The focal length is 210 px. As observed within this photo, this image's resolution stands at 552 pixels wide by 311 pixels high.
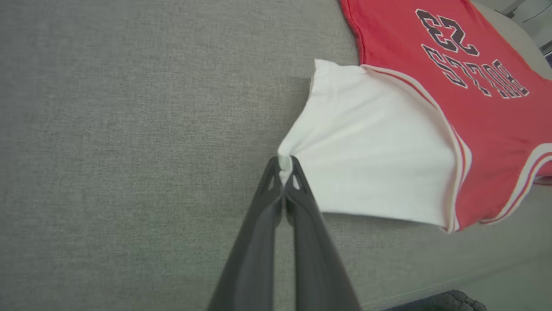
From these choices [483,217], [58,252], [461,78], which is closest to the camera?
[58,252]

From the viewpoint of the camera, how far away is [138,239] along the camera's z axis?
0.130 meters

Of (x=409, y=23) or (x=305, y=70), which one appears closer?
(x=305, y=70)

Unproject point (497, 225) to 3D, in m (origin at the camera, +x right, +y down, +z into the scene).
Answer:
(0.242, 0.084, 0.215)

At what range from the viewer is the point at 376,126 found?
0.580 feet

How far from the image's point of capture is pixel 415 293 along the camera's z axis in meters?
0.178

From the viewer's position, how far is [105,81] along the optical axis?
0.146m

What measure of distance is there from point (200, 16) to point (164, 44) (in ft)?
0.140

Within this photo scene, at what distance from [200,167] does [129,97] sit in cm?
7.1

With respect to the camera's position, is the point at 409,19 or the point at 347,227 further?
the point at 409,19

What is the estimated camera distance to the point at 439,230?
192 millimetres

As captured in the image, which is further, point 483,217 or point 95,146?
point 483,217

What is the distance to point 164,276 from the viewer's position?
0.131 metres

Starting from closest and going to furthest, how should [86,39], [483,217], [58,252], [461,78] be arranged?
[58,252], [86,39], [483,217], [461,78]

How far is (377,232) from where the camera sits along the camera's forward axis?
0.576 ft

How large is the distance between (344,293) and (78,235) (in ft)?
0.507

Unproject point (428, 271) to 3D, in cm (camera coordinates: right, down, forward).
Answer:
(13.8, 11.1, 18.3)

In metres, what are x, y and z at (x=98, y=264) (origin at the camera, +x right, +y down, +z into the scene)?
(-0.107, 0.070, 0.122)

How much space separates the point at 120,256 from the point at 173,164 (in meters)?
0.064

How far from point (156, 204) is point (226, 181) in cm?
4.7

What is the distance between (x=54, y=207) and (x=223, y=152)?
0.106 m

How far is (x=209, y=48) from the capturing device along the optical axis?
174 mm

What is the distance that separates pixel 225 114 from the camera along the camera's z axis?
16.2 centimetres
